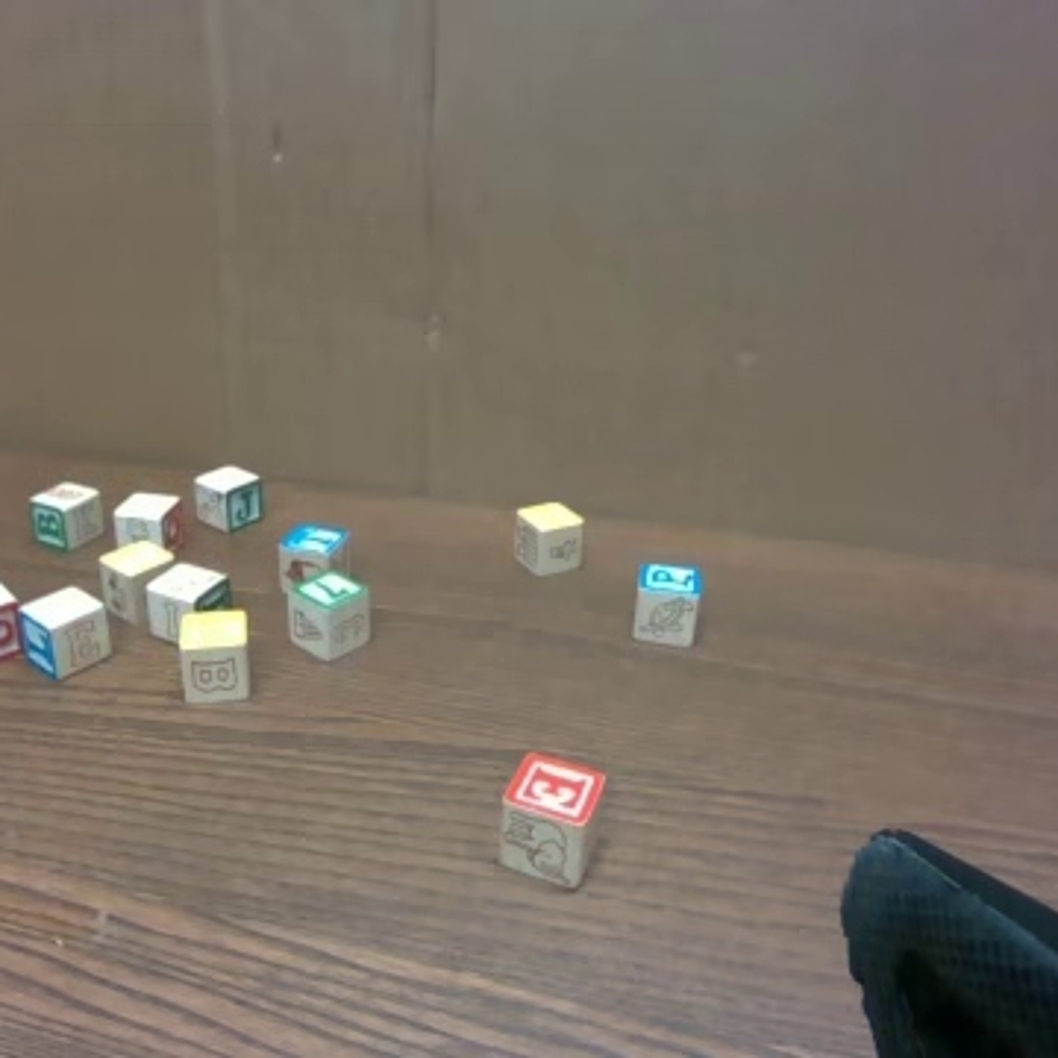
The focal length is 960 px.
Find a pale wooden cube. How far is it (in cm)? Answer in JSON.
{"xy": [553, 794], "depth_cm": 33.3}
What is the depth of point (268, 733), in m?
0.41
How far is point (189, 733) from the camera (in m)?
0.41
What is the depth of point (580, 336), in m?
0.58
